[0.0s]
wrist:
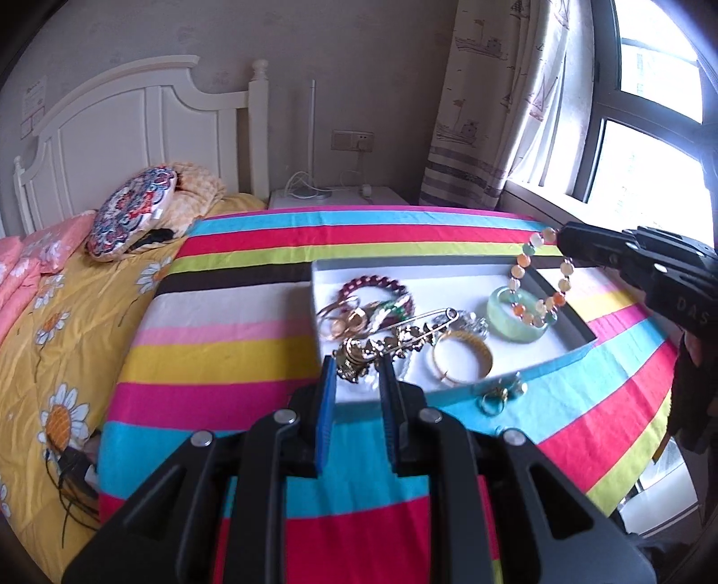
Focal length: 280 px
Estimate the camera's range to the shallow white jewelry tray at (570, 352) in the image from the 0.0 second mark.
0.207 m.

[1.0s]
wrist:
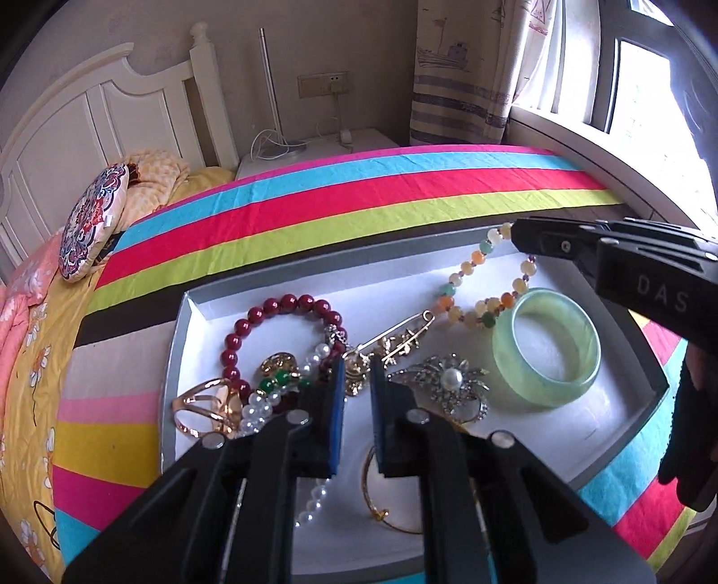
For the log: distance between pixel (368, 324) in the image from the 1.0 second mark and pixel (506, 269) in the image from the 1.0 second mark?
0.120 m.

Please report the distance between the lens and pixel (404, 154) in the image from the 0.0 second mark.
1.115 m.

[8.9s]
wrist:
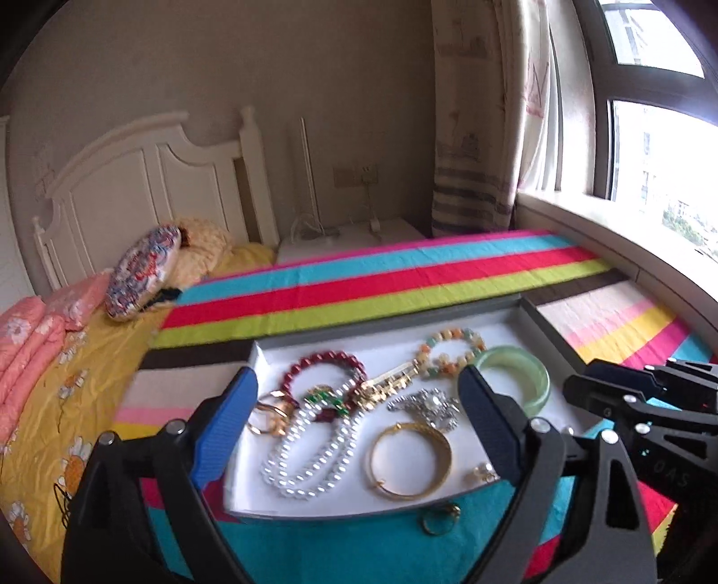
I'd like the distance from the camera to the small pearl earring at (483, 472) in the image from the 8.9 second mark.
0.153 m.

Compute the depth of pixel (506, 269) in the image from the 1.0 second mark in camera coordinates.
0.196 m.

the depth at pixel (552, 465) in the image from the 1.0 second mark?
0.101 m.

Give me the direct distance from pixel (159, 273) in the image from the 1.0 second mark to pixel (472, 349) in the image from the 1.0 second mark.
0.288 m.

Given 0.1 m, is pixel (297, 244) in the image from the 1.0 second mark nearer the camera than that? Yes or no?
No.

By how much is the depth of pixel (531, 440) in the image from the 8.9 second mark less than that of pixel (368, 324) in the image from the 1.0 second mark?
0.109 m.

